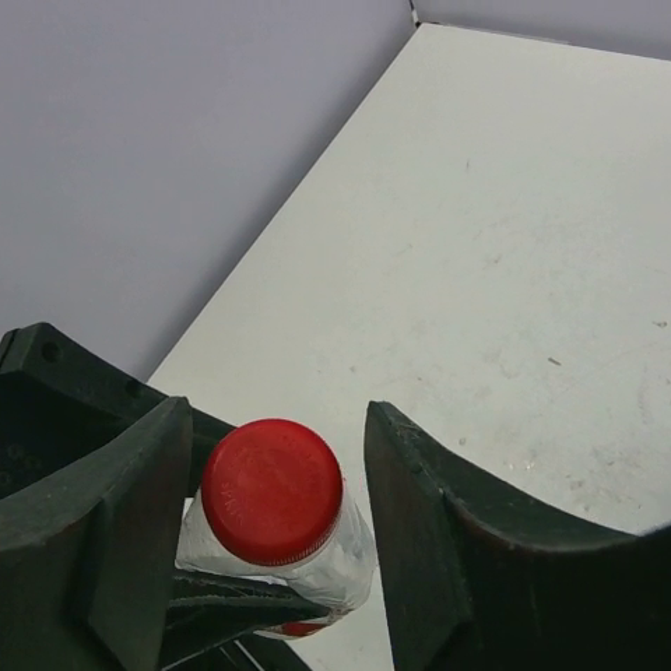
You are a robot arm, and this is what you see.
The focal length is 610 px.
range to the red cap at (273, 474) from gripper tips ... 20mm
